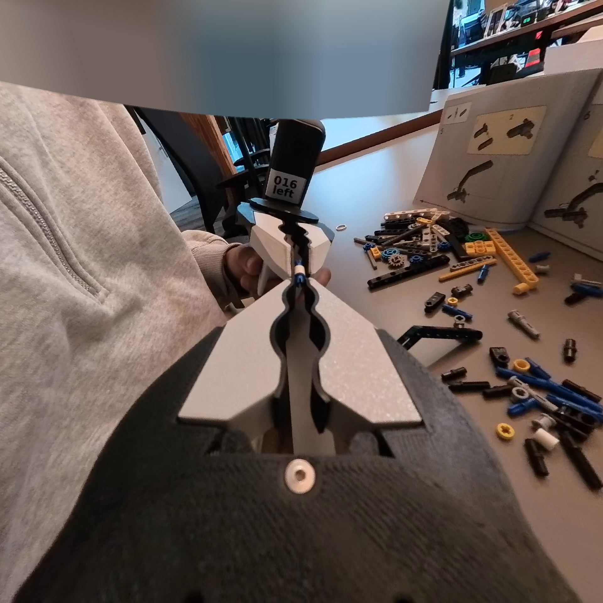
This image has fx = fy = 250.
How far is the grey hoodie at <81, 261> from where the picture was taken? about 0.182 m
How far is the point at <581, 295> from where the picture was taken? about 0.191 m
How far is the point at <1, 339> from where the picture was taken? about 0.120 m
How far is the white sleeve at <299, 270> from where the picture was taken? about 0.156 m
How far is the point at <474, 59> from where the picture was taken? about 2.162 m
